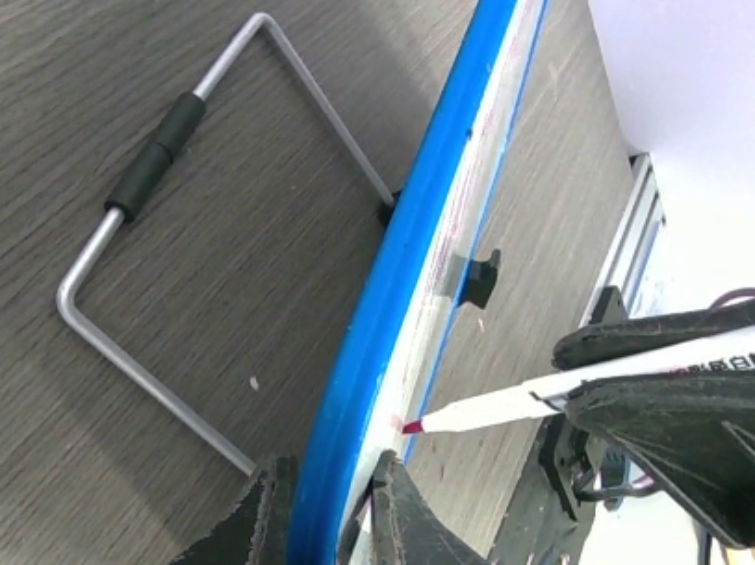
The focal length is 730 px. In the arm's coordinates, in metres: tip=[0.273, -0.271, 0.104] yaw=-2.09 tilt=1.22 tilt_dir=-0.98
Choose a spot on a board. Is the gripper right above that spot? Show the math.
Board: at (394, 343)
Spot straight below the gripper: (76, 473)
Gap right in the picture ≈ -0.026 m, after correcting for the viewing angle (in raw pixels, the point is right of the landing spot)
Gap up in the picture ≈ 0.019 m
Picture right, in the arm's axes = (cos(yaw), sin(yaw)) = (cos(-2.09), sin(-2.09)) = (-0.496, -0.868)
Picture up, in the arm's axes = (-sin(yaw), cos(yaw)) = (0.868, -0.496)
Move = gap right × picture right + gap up × picture up = -0.026 × (-0.496, -0.868) + 0.019 × (0.868, -0.496) = (0.029, 0.013) m
Goal = tip + move = (0.273, -0.271) + (0.029, 0.013) = (0.302, -0.258) m
Length of the move = √(0.029² + 0.013²) = 0.032 m
Lined up (within 0.02 m)? 0.032 ≥ 0.02, so no
